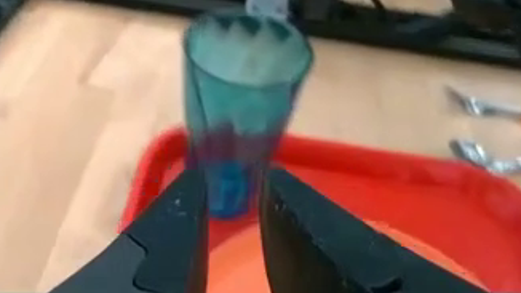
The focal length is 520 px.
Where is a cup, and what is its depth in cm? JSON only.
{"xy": [250, 56], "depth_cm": 40.1}
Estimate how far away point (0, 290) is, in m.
0.38
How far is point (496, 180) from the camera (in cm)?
46.6
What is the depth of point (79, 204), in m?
0.44
